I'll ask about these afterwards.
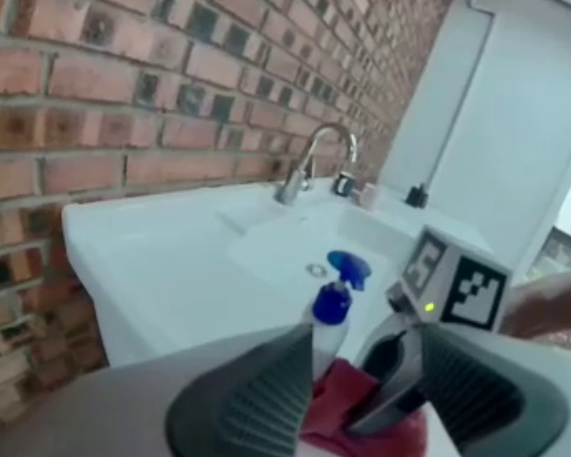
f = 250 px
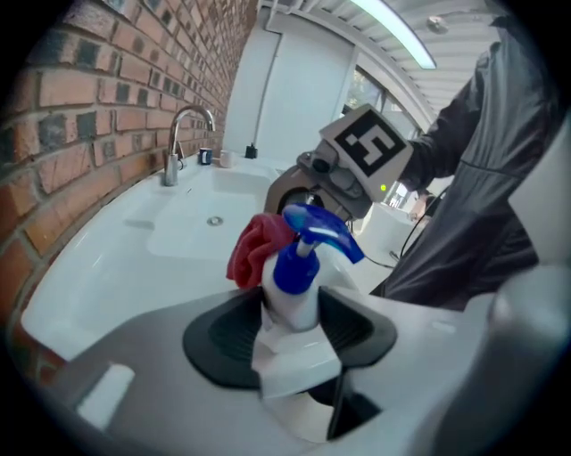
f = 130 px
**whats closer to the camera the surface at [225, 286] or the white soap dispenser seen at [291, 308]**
The white soap dispenser seen at [291, 308]

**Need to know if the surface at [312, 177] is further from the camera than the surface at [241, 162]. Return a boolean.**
False

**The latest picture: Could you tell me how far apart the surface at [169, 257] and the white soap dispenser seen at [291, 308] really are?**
About 9.4 inches

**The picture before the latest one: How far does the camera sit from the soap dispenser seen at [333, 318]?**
About 8.2 inches

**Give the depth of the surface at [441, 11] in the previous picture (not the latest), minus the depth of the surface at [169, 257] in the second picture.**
37.5 inches

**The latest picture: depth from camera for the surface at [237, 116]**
About 49.0 inches

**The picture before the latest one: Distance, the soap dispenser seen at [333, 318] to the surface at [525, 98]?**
About 83.2 inches

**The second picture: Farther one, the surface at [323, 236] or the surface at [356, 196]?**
The surface at [356, 196]

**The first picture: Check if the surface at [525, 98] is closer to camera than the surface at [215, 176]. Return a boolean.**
False

